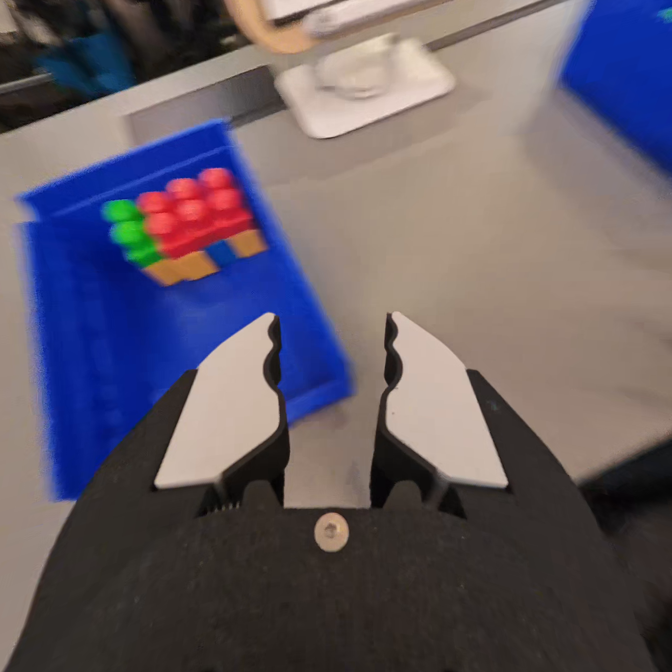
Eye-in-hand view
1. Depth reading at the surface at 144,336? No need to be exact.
13 inches.
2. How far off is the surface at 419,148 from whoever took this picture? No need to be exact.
15 inches.
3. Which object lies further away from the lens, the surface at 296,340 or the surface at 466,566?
The surface at 296,340.
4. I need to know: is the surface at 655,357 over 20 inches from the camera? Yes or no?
No.
